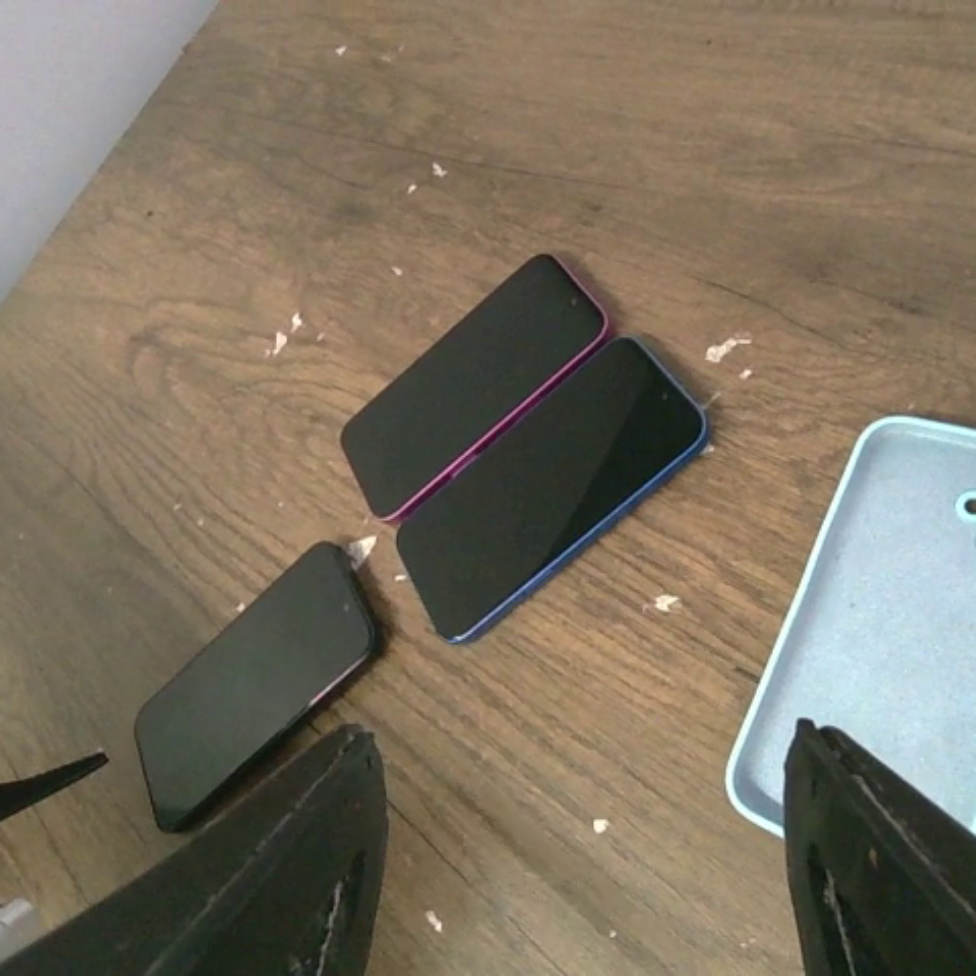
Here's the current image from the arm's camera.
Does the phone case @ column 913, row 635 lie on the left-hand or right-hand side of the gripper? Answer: Right
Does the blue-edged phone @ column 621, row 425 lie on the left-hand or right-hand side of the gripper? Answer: Right
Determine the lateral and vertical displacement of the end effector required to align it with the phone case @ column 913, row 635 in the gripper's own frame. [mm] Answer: 111 millimetres right, then 86 millimetres down
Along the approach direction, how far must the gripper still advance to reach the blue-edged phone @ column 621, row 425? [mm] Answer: 246 millimetres
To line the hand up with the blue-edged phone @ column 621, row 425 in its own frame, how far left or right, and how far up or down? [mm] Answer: 15 millimetres right, then 48 millimetres down
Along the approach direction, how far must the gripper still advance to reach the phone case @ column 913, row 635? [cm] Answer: 15.0 centimetres
